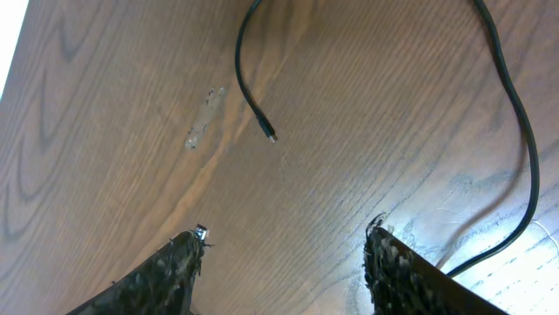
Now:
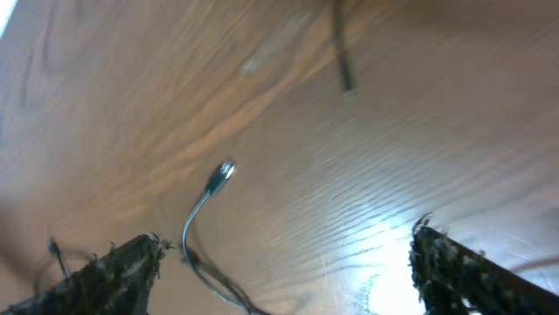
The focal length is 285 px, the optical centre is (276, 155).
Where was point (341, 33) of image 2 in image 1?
[251, 94]
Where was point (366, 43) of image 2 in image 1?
[271, 96]
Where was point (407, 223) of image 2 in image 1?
[359, 227]
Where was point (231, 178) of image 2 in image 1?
[205, 240]
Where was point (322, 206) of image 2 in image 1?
[288, 238]
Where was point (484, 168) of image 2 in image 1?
[395, 161]
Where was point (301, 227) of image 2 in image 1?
[278, 262]
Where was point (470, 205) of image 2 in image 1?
[398, 194]
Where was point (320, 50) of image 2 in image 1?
[240, 111]
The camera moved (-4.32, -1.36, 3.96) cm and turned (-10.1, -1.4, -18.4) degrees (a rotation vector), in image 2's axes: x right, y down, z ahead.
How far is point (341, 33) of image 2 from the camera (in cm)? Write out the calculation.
In image 1: (251, 94)
Lens distortion: small
Without the rotation = (251, 94) rotated by (10.1, 1.4, 18.4) degrees = (287, 36)
Disparity in x = 287 - 341 = -54 px
Pixels from centre = 287 - 276 = 11 px
Depth = (focal length * move right - pixels from centre * move ahead) / disparity = (285 * (-4.32) - 11 * 3.96) / (-54) = (-1231.2 - 43.56) / (-54) = -1274.76 / (-54) = 23.6 cm
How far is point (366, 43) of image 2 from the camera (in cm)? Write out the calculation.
In image 1: (271, 96)
Lens distortion: small
Without the rotation = (271, 96) rotated by (10.1, 1.4, 18.4) degrees = (306, 45)
Disparity in x = 306 - 366 = -60 px
Pixels from centre = 306 - 276 = 30 px
Depth = (focal length * move right - pixels from centre * move ahead) / disparity = (285 * (-4.32) - 30 * 3.96) / (-60) = (-1231.2 - 118.8) / (-60) = -1350 / (-60) = 22.5 cm
